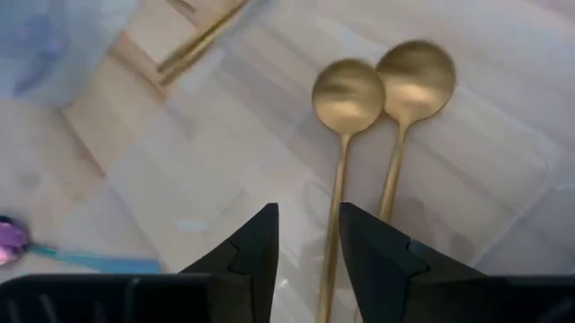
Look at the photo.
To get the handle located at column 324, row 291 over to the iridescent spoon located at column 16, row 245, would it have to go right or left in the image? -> left
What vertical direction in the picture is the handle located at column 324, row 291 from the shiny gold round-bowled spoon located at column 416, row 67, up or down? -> down
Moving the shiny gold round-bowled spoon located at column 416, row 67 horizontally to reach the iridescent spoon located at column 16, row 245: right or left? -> left
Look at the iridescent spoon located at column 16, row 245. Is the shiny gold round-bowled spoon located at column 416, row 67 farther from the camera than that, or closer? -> closer
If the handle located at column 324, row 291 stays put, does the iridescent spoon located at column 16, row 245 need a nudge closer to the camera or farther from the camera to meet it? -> closer
